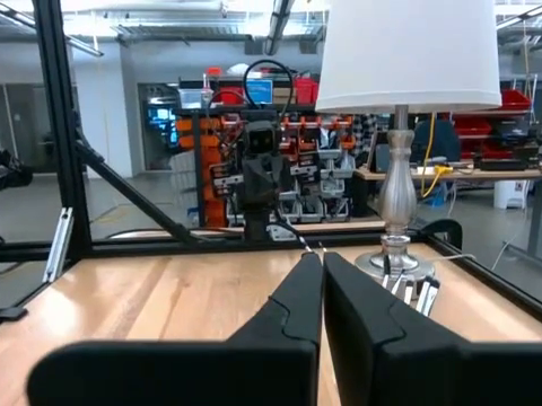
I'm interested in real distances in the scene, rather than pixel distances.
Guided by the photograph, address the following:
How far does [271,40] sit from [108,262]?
4.995 meters

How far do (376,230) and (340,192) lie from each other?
5.007 ft

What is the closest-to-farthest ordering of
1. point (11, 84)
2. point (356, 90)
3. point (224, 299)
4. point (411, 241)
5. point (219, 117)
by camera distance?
point (356, 90), point (224, 299), point (411, 241), point (219, 117), point (11, 84)

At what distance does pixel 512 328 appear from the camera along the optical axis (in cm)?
44.6

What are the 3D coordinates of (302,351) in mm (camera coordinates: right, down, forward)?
(3, 15, 37)

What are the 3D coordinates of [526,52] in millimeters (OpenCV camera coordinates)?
(3568, -2103, 4901)

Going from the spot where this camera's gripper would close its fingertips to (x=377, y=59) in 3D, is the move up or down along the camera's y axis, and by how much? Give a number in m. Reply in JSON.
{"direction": "up", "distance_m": 0.199}

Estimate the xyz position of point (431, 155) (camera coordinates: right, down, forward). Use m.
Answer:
(1.224, -0.365, 2.713)

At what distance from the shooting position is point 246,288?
590mm

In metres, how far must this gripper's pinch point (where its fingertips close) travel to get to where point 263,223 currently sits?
0.651

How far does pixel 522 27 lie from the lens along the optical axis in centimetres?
482.9

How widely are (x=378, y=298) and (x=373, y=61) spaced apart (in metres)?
0.441

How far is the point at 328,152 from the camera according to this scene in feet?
7.430

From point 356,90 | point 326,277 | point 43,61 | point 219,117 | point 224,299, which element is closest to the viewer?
point 326,277

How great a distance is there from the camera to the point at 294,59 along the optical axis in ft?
16.847

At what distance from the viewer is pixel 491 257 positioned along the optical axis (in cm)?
270.2

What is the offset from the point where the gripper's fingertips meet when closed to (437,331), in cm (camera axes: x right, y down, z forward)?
(1.4, 0.3, -4.9)

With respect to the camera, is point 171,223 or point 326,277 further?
point 171,223

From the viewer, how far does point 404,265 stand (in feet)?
1.808

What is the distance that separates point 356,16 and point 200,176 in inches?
86.73

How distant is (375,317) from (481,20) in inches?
19.51

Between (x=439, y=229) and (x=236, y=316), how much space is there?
510 mm

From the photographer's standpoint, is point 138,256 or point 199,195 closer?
point 138,256

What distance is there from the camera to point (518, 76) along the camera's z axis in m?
5.031

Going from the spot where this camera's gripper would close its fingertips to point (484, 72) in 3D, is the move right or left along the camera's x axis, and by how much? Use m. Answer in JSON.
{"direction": "right", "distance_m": 0.245}

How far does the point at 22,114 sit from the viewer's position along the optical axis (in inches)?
195.66

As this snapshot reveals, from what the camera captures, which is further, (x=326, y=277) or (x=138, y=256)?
(x=138, y=256)
